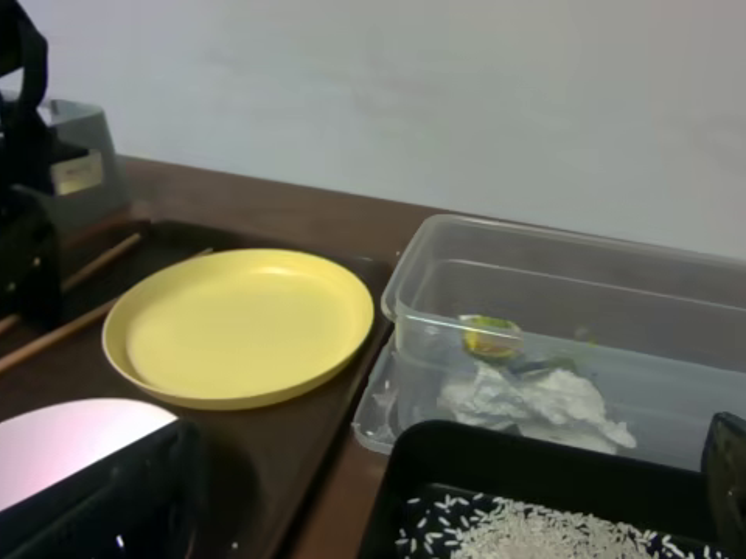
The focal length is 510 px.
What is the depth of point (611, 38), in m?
0.495
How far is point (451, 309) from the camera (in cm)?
36.8
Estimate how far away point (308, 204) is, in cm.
59.9
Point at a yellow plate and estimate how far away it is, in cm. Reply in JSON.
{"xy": [240, 326], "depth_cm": 38.1}
